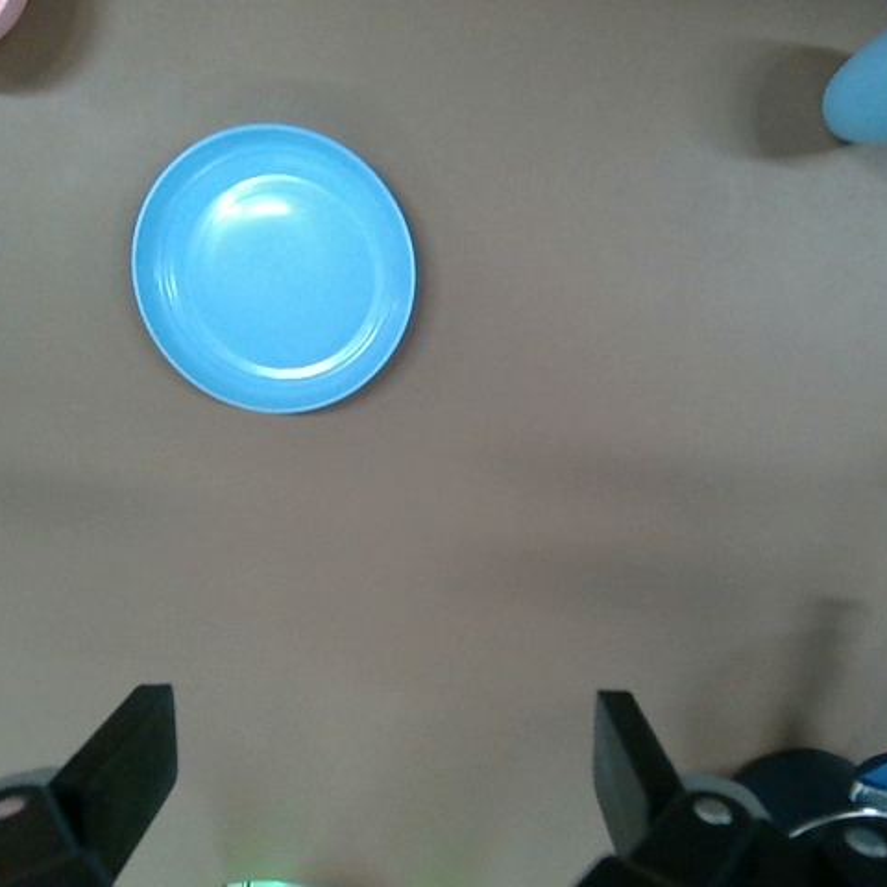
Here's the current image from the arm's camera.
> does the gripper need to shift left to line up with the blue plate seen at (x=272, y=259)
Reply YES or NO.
YES
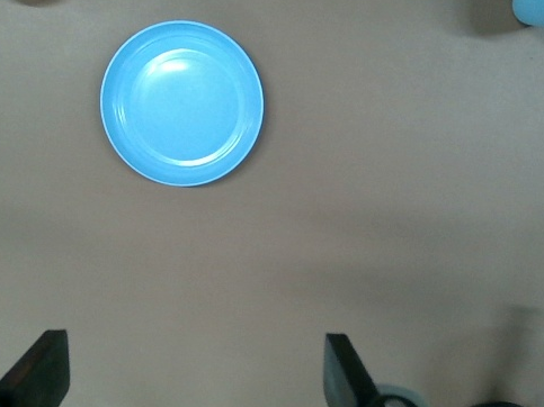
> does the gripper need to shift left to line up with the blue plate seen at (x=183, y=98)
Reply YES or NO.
YES
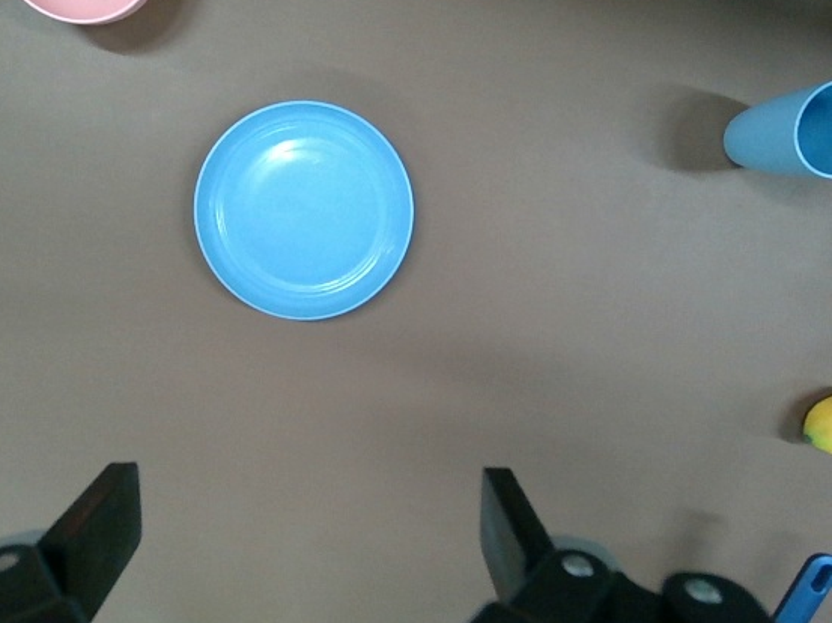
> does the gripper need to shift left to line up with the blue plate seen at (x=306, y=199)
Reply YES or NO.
YES
